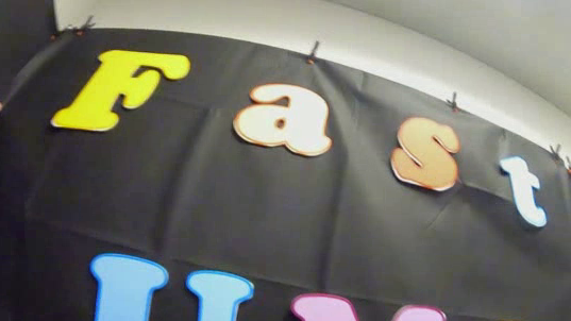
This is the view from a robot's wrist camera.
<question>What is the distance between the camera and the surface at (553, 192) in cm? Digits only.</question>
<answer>91.4</answer>
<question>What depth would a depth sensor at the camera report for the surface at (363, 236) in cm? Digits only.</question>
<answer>72.2</answer>
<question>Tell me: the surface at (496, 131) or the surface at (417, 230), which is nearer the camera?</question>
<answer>surface at (417, 230)</answer>
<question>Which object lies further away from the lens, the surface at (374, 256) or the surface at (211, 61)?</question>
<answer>surface at (211, 61)</answer>
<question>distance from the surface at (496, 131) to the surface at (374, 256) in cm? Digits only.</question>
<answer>71.3</answer>
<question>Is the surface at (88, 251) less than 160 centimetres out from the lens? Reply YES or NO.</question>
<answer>YES</answer>
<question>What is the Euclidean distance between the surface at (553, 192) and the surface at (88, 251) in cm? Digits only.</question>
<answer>138.1</answer>
